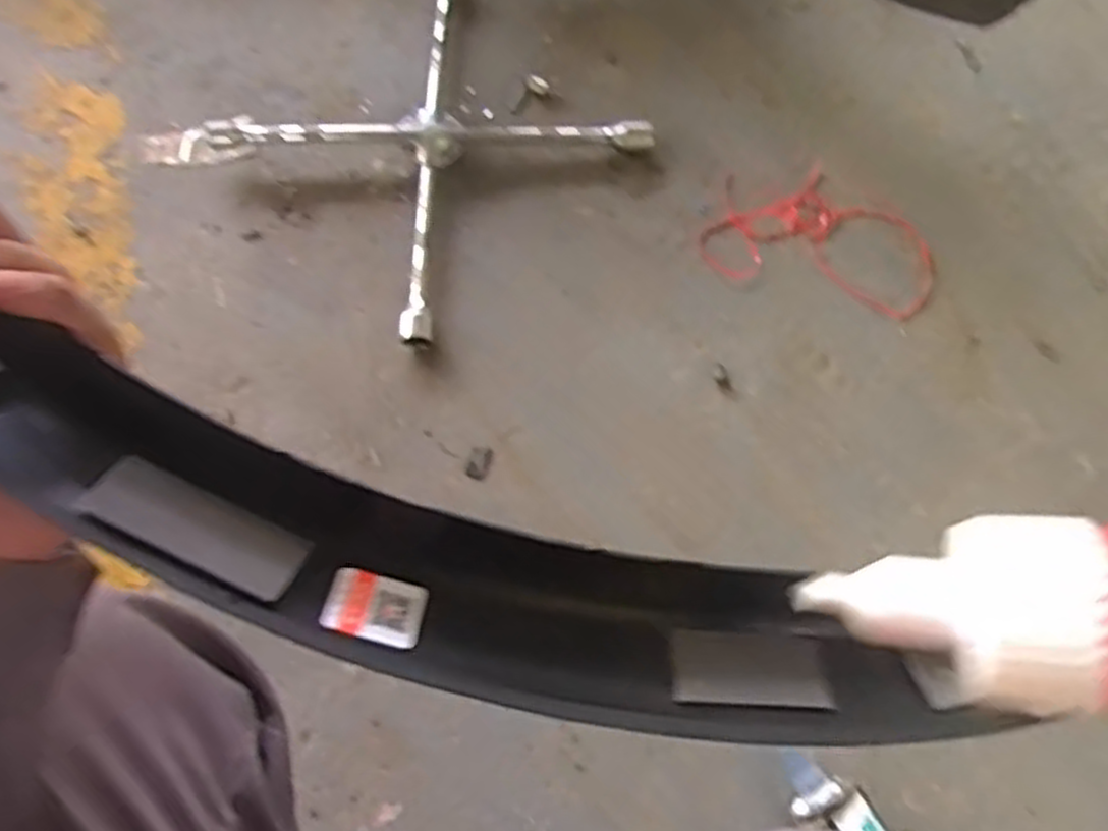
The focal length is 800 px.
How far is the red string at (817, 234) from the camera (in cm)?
77.4
